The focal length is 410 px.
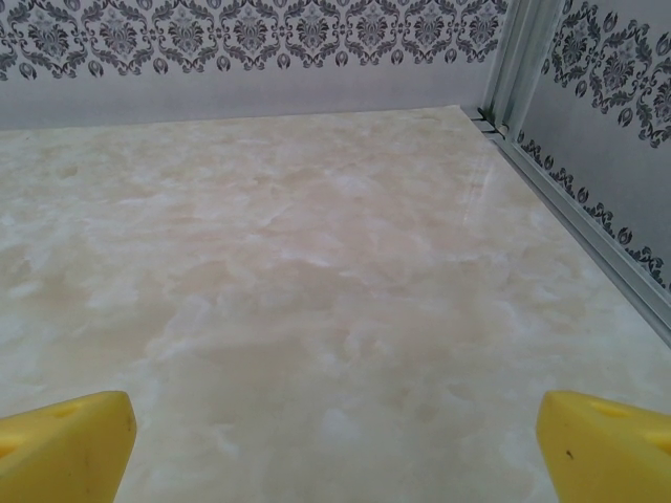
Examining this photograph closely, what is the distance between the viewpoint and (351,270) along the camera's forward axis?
29.8 cm

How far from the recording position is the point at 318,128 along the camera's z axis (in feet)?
1.542

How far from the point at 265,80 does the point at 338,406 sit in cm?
41.7

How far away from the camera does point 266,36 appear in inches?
18.43

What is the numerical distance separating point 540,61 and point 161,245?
430 mm

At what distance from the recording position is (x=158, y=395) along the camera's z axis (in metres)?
0.223

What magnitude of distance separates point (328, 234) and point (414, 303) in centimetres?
9.3

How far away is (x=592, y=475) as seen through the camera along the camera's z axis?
0.247 feet

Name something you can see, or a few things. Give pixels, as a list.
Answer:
- metal rail (587,246)

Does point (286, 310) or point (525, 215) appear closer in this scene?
point (286, 310)

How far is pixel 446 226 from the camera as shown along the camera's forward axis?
0.337 m

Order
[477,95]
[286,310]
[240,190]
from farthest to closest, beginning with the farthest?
[477,95] → [240,190] → [286,310]

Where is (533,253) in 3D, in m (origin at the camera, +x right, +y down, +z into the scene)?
(0.150, -0.002, 0.312)

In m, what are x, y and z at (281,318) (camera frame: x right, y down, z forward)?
(-0.035, 0.040, 0.265)

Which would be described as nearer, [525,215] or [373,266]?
[373,266]

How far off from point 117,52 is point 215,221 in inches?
10.82

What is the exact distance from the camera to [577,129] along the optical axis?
38.5 centimetres

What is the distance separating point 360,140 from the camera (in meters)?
0.450
